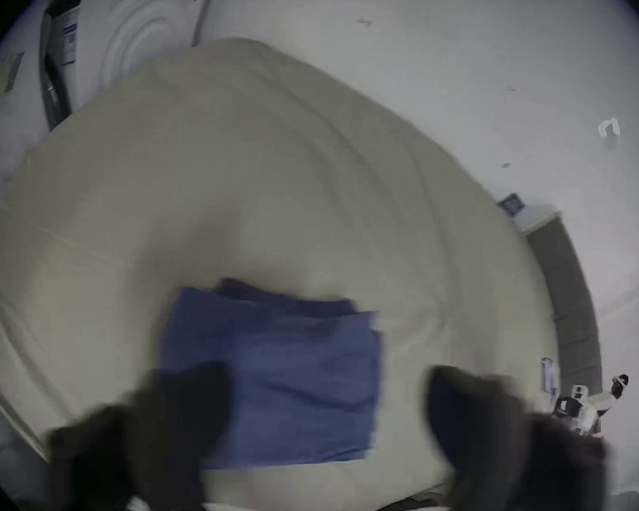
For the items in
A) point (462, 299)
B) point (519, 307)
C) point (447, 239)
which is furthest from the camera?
point (519, 307)

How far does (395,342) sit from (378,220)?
0.21m

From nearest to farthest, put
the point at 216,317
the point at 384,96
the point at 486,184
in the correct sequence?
the point at 216,317 < the point at 384,96 < the point at 486,184

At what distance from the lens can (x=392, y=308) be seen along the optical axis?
312 mm

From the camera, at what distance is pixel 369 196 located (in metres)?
0.40

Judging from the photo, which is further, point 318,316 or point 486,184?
point 486,184

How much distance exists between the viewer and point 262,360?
0.522ft

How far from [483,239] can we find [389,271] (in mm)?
518

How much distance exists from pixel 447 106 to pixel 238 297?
106.4cm

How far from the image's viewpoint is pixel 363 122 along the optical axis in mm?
553

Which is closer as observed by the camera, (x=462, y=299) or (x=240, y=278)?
(x=240, y=278)

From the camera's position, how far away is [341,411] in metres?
0.19

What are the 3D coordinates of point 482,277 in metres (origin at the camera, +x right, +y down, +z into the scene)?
(0.439, 0.055, 0.497)

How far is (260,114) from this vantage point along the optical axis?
373mm

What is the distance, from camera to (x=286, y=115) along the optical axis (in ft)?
1.33

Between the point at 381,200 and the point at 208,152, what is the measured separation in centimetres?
31.1

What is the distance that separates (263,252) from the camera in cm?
26.2

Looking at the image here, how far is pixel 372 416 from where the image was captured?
22.3 centimetres

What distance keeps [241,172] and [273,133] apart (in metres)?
0.12

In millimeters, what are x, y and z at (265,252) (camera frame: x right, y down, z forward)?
(-65, -4, 263)

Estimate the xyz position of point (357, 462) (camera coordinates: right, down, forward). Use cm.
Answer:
(4.4, 25.4, 19.3)

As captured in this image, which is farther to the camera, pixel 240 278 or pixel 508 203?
pixel 508 203

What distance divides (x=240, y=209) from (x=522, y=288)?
1048 mm
